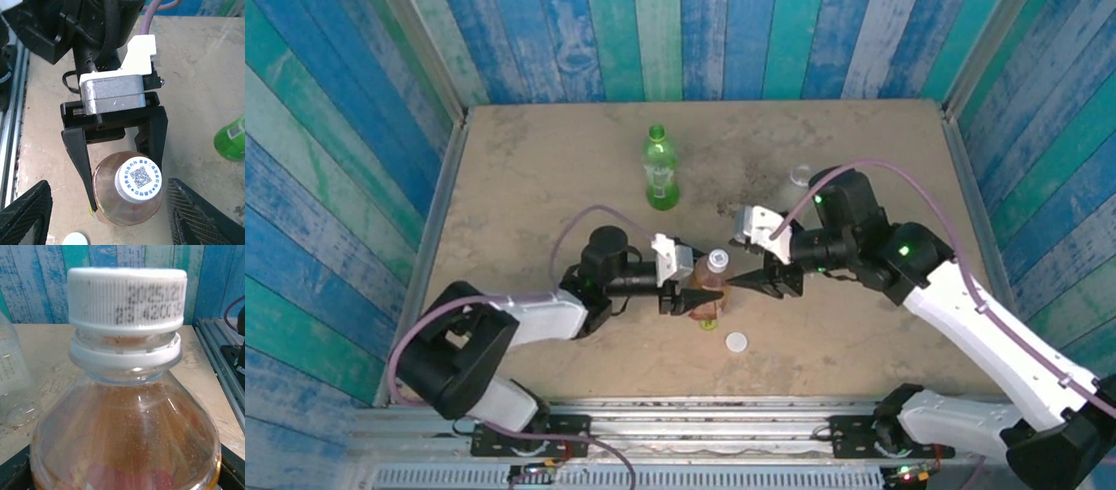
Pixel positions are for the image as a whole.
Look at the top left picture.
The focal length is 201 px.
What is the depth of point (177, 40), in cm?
58.7
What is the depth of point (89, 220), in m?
0.324
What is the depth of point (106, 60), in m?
0.210
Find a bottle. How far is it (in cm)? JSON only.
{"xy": [126, 209], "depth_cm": 15.8}
